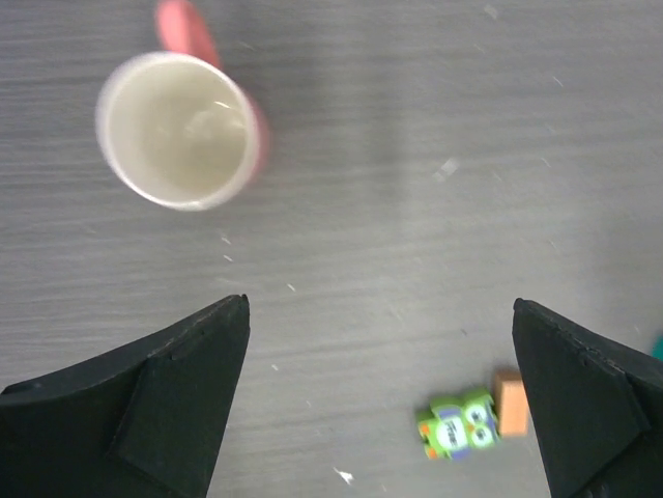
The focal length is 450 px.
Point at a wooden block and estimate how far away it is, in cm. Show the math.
Location: (511, 399)
Edge pixels: (508, 370), (515, 436)
Span in the image = √((515 - 508)² + (436 - 370)²) = 66 px
Actual span ≈ 5.8 cm
Depth = focal length × actual span / span in the image = 450 × 5.8 / 66 = 39.5 cm
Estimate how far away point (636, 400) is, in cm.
7.6
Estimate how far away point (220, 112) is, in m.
0.334
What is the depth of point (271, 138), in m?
0.345
